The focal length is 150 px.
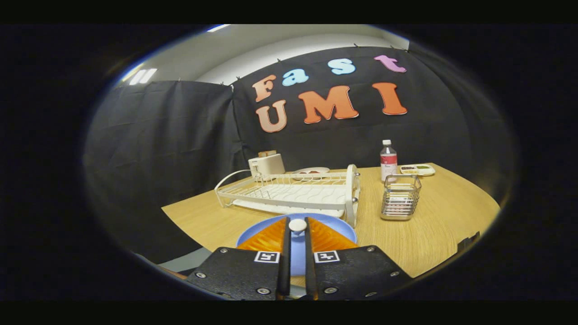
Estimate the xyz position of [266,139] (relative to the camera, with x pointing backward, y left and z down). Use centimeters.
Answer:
(-109.4, 20.6, -25.2)

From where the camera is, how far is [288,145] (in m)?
1.000

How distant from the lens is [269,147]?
1.092 meters

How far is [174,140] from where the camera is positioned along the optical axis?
2.655ft

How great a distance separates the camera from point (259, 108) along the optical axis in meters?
1.052

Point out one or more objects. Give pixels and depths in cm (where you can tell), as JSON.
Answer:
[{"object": "shallow dish", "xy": [312, 171]}, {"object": "clear bottle", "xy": [388, 160]}, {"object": "wire mesh basket", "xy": [400, 197]}, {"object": "white toaster", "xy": [266, 164], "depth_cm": 75.4}, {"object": "small compartment tray", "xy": [417, 169], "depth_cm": 47.0}, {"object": "wooden table", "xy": [451, 225]}]

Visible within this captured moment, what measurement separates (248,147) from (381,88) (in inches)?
44.02

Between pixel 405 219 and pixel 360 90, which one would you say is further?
pixel 360 90

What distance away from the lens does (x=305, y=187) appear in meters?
0.570

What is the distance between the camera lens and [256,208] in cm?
43.6

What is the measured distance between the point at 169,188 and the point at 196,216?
63.0 centimetres

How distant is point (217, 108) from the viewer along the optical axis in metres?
1.083

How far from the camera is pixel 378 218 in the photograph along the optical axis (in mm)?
299

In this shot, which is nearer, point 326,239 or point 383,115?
point 326,239

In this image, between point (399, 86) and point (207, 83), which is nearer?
point (399, 86)

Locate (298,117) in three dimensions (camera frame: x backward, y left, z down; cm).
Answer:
(-91.0, -3.3, -38.5)

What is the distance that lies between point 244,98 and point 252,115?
0.235m

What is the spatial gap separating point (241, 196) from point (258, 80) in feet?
3.631
